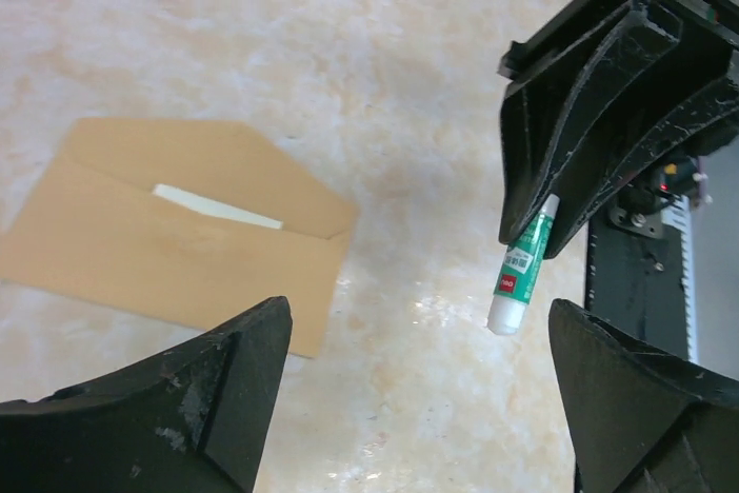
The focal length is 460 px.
If I drew a straight line from the glue stick at <521, 263> to the envelope at <105, 244>, how long would it be, in centimetres? Answer in a sentence.
The segment joining the glue stick at <521, 263> and the envelope at <105, 244> has a length of 28.5 cm.
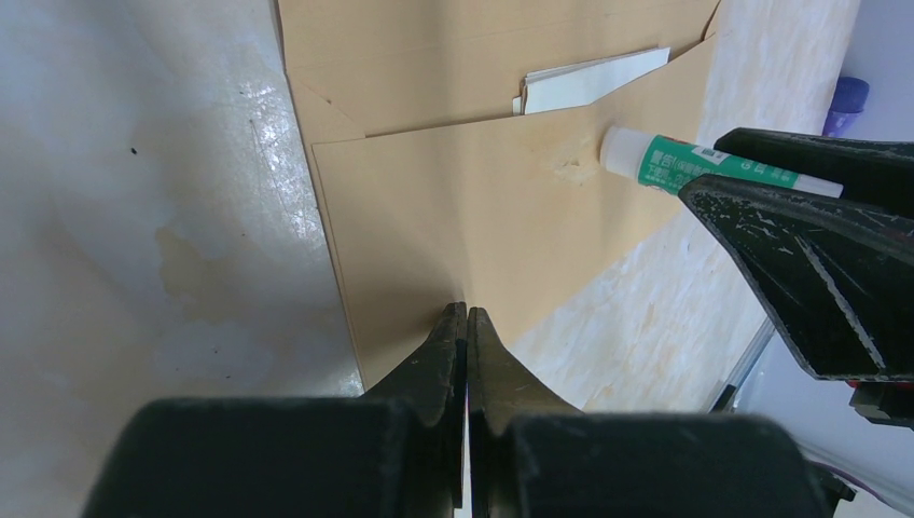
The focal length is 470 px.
If I drew a straight line from the small white cap at <626, 142> to the green-and-white glue stick at <652, 159>, how long would it be, in centimetres? Answer in a sentence.
The segment joining the small white cap at <626, 142> and the green-and-white glue stick at <652, 159> has a length of 1.3 cm.
